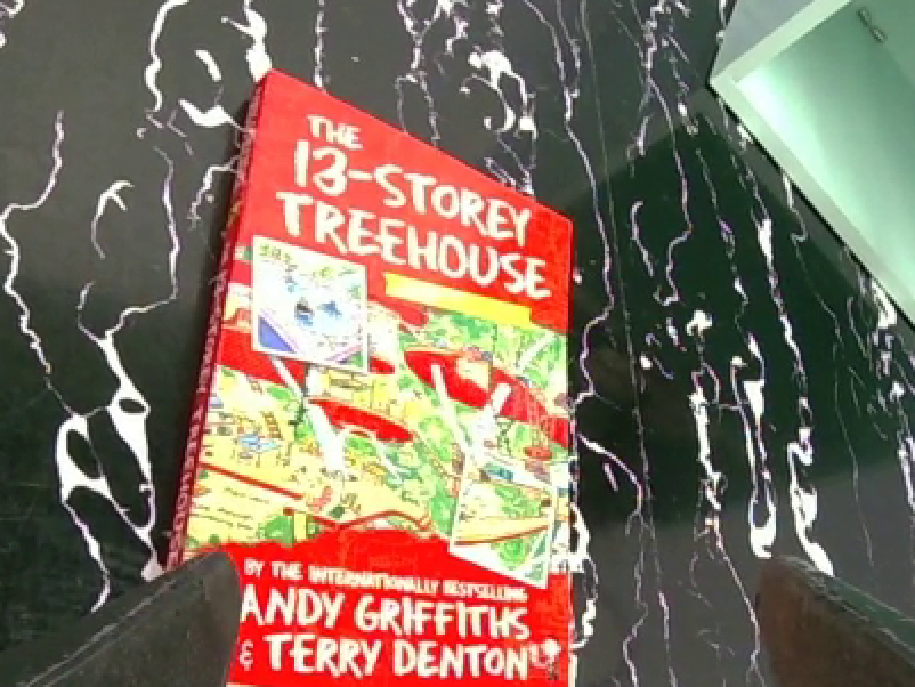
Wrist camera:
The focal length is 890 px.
Is the red book at 379,462 right of the gripper or left of it? Reply in plain English.
left

Approach-axis distance from fingertips to the red book at 379,462, please. [centimeters] Reply in plain English.
9.6 centimetres from the fingertips.

